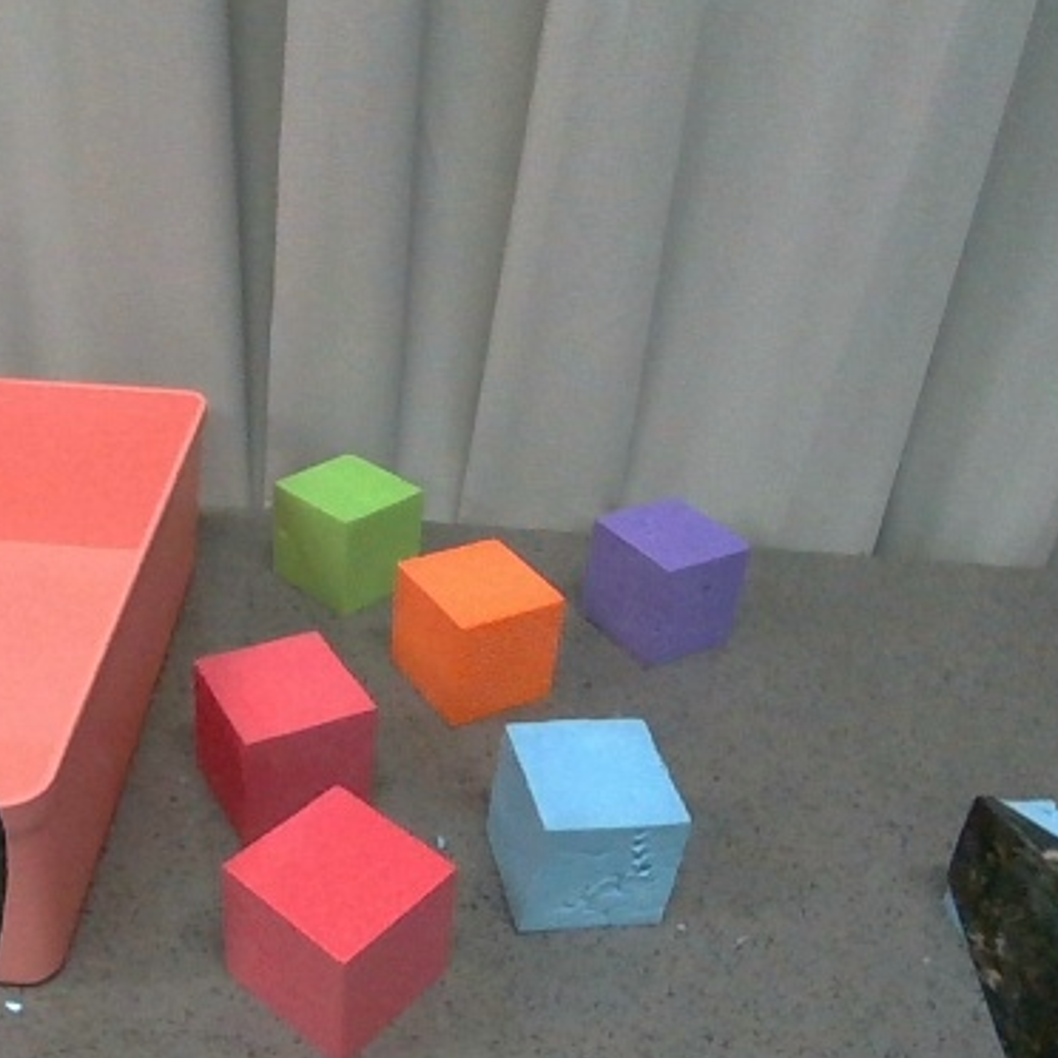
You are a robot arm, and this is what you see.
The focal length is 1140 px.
> Taking the purple cube at 666,567 as the fixed target, in which direction, right or left, must the red cube at 339,905 travel within the frame?
right
> Compared with 5 centimeters, is the red cube at 339,905 wider? (yes/no)
yes
> Is the purple cube at 666,567 more than 6 centimeters wide from edge to edge? (yes/no)
yes
